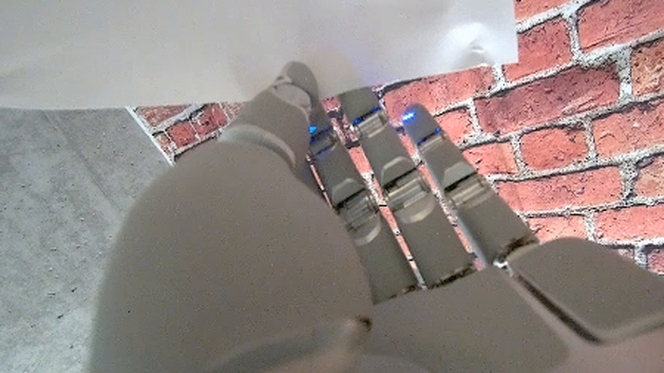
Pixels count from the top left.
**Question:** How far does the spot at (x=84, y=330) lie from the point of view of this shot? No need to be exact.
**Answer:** ~77 centimeters

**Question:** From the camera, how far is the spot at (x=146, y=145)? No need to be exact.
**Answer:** ~95 centimeters

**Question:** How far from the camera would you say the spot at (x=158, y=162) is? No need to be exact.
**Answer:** ~97 centimeters

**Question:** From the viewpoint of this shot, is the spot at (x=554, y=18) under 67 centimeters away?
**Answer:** yes

